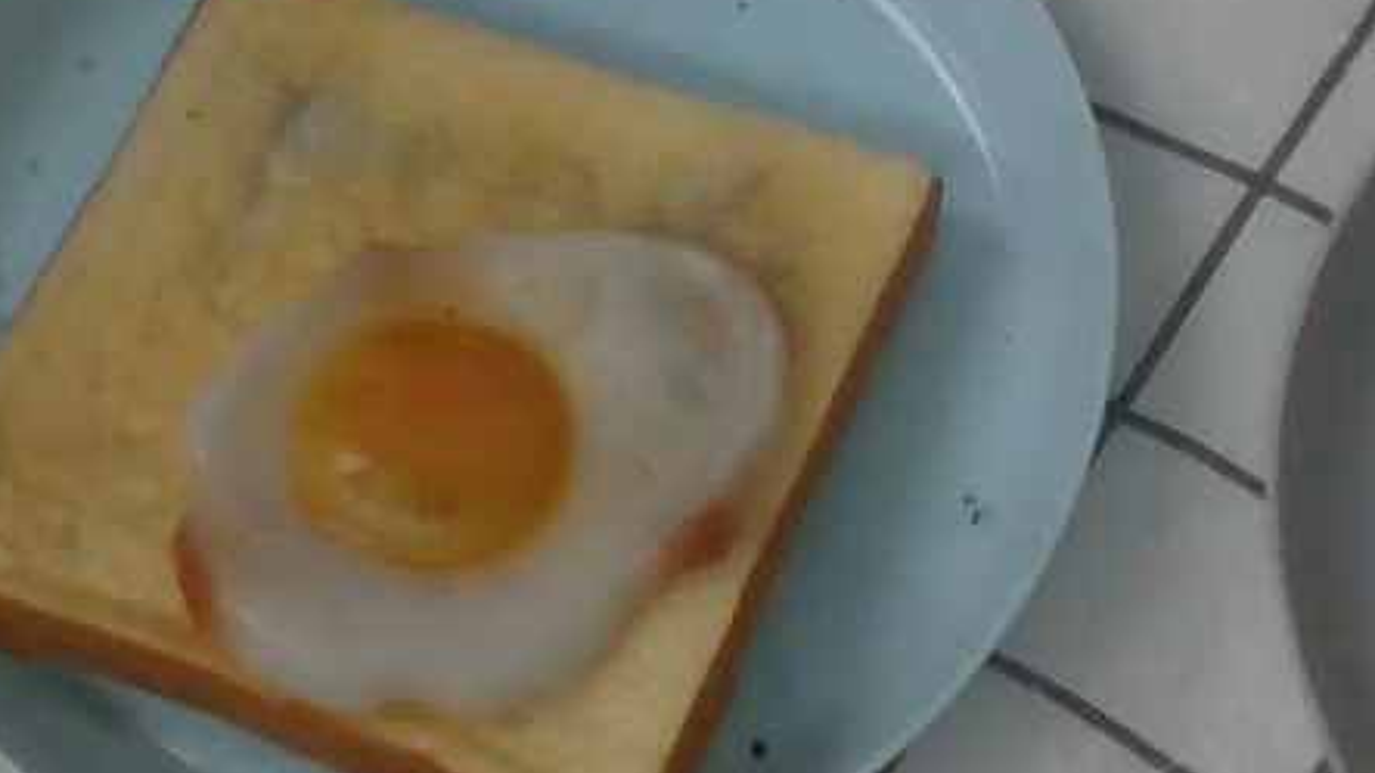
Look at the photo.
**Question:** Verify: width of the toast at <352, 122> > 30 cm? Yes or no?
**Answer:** No

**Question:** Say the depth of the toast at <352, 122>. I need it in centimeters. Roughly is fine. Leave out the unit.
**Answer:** 41

